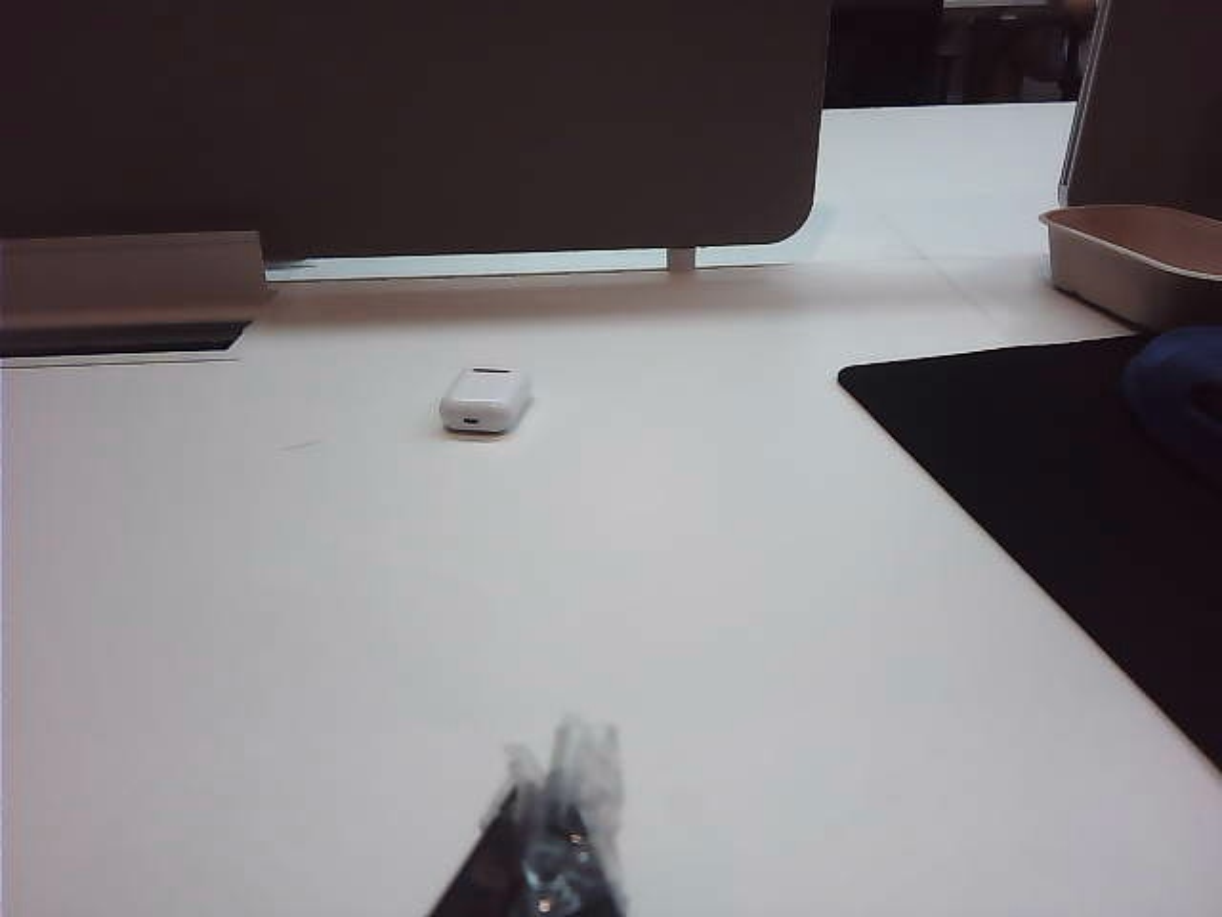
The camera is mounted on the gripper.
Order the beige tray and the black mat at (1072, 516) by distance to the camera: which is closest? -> The black mat
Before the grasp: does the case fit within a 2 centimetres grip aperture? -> No
